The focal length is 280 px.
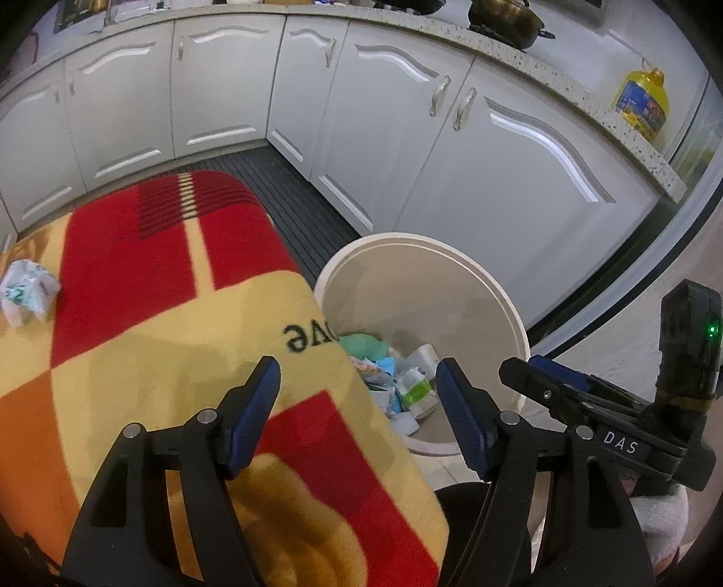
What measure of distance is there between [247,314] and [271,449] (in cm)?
7.8

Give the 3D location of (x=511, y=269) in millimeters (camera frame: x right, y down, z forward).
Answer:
(332, -56, 533)

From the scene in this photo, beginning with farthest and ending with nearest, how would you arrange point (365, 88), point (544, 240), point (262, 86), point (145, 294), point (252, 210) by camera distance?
point (262, 86)
point (365, 88)
point (544, 240)
point (252, 210)
point (145, 294)

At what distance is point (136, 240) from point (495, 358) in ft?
1.38

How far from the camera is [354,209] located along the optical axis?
2.883 ft

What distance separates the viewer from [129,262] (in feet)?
0.48

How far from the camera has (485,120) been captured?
0.43 meters

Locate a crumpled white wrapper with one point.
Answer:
(27, 294)

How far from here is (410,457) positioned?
0.463 feet

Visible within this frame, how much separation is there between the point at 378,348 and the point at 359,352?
4.4 cm

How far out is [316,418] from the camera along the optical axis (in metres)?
0.13

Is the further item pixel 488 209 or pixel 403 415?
pixel 488 209

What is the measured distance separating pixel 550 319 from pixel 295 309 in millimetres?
570

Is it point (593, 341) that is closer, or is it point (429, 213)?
point (593, 341)

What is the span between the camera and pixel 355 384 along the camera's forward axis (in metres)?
0.16

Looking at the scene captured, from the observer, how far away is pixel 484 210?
53.2 cm

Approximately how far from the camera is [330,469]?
0.12 meters

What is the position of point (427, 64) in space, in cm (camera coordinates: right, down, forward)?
(15.7, -52.4, 45.3)

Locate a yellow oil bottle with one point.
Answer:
[642,104]
